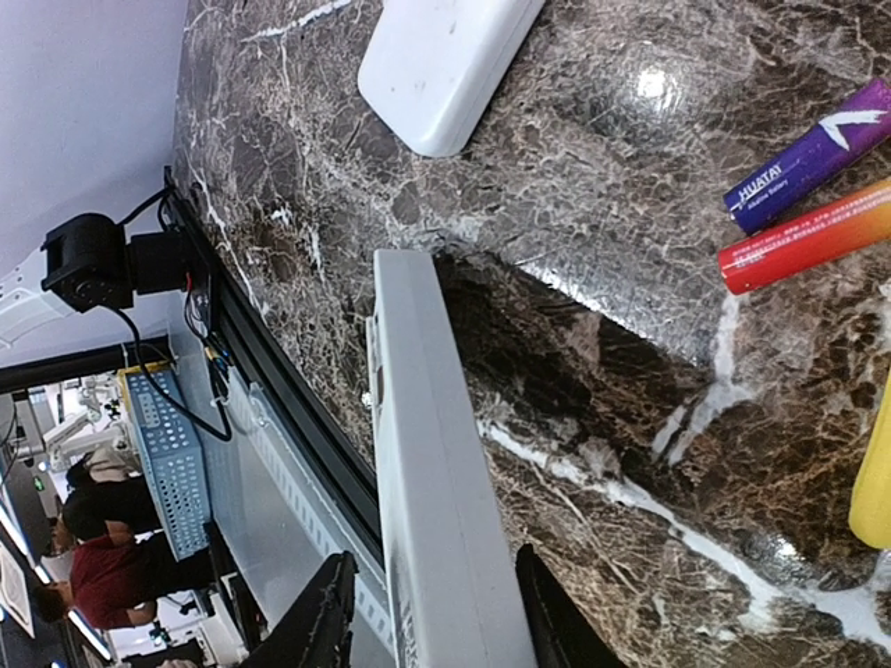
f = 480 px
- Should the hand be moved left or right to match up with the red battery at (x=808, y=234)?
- right
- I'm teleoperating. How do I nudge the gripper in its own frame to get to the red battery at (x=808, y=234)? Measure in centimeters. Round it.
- 7cm right, then 7cm up, then 1cm forward
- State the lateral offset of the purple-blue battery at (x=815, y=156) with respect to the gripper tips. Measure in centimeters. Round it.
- 7cm right
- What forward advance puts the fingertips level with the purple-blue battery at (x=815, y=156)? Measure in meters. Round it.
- ~0.01m
